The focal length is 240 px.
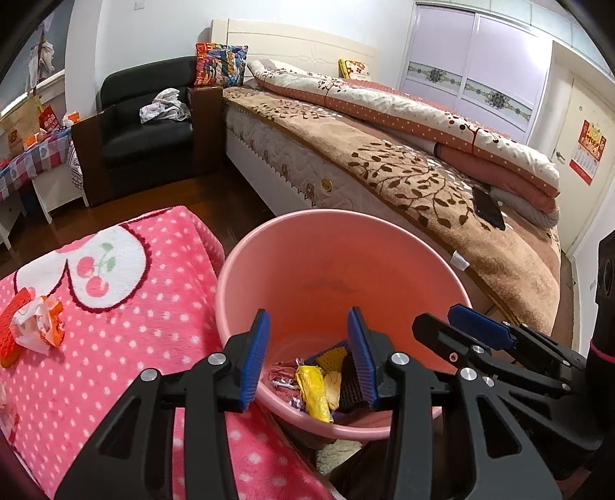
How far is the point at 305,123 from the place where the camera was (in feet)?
2.105

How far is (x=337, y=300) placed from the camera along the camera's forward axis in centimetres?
33.1

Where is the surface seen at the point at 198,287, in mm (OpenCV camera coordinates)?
(-99, 31, 196)

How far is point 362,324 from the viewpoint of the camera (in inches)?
4.01

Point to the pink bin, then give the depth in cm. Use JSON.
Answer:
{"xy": [403, 250], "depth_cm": 25.5}

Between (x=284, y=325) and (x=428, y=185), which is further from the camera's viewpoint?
(x=428, y=185)

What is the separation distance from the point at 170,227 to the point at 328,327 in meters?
0.270

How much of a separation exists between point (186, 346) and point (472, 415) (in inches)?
6.95

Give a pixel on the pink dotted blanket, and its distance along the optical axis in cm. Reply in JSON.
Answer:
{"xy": [134, 327], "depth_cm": 15.5}

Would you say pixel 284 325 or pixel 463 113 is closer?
pixel 284 325

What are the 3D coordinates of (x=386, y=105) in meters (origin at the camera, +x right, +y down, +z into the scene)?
(0.245, -0.466, 0.608)

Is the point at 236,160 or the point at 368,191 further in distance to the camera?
the point at 236,160

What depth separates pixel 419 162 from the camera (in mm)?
477

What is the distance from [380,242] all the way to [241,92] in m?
1.369

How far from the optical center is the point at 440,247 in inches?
14.58

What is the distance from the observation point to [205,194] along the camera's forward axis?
116.2 centimetres

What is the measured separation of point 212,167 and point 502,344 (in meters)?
1.479

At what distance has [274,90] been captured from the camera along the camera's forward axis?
42.18 inches

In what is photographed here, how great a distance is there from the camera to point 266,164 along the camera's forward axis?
2.843 ft
